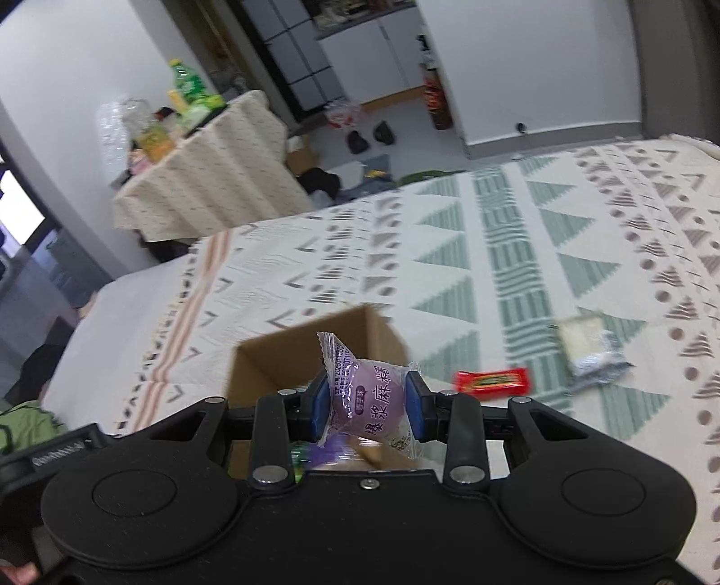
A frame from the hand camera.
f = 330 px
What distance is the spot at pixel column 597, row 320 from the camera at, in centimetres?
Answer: The spot at pixel column 597, row 320 sits about 26.8 cm away.
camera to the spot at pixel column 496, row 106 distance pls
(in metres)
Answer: About 1.230 m from the camera.
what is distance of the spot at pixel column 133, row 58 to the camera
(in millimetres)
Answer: Around 1051 mm.
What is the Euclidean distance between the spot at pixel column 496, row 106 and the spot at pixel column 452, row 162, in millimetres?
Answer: Around 359 mm, point to point.
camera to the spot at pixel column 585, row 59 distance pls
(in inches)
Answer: It's 36.7 in away.
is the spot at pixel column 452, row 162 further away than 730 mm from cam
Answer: yes
